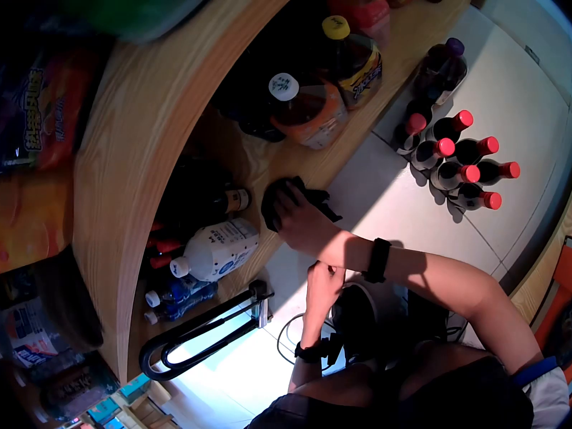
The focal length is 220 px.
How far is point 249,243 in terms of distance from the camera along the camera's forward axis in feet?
1.363

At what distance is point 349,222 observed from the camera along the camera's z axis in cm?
45.3

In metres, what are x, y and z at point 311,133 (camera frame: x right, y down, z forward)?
(0.033, -0.109, 0.282)

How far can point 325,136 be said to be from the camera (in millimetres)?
319

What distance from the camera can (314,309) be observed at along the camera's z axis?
0.373 m

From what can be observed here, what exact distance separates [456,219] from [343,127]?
31.1 centimetres

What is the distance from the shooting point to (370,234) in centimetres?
43.9

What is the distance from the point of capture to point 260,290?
1.815 ft

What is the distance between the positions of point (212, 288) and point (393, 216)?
46.2 centimetres

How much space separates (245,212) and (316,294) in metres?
0.225

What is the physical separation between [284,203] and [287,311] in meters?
0.329

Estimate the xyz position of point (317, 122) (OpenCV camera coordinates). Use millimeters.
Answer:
(39, -117, 261)

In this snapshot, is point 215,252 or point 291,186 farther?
point 291,186

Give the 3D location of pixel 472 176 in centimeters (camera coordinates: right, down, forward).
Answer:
(25.1, -5.3, 21.4)

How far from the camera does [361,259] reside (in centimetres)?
29.6

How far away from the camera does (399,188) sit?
41.3 centimetres

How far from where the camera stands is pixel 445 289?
0.219m

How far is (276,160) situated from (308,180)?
0.079 metres

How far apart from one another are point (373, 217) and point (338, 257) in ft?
0.602
